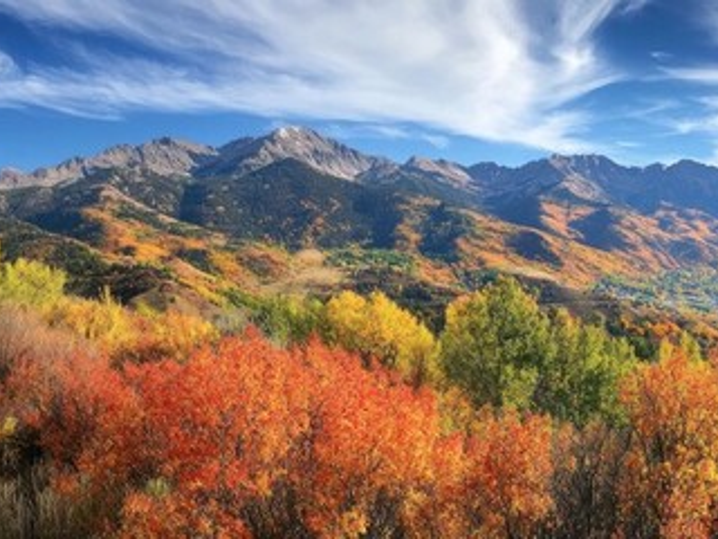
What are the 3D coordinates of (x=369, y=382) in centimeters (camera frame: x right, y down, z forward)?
(20, 241, 1701)

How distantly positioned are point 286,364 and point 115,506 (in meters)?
3.73

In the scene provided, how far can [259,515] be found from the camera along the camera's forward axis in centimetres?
1151

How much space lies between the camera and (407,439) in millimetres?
11778

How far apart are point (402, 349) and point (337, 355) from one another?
1239 inches

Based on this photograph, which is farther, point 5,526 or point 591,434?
point 591,434

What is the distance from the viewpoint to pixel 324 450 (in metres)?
11.4

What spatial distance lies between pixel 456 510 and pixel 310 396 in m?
2.89

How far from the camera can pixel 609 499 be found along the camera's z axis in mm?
13214

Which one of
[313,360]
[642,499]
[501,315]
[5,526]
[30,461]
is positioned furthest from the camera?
[501,315]

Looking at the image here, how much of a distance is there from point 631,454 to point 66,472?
351 inches

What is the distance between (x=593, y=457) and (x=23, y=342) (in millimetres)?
15523

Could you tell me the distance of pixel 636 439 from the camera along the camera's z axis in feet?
54.0

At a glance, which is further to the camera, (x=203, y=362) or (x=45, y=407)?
(x=45, y=407)

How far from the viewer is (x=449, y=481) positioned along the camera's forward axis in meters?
11.9

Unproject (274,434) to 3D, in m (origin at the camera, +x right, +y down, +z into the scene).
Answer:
(-1.20, 2.34, 11.31)

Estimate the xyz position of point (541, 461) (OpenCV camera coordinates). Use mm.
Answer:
(2676, 2818, 11848)

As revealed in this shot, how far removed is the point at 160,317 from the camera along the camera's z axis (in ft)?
202

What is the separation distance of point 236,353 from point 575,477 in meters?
6.23

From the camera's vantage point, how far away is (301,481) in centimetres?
1149

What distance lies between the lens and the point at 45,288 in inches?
2392

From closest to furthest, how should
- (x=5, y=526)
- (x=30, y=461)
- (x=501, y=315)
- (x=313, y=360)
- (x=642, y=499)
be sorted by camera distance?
(x=5, y=526) < (x=642, y=499) < (x=30, y=461) < (x=313, y=360) < (x=501, y=315)

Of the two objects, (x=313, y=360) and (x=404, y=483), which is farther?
(x=313, y=360)
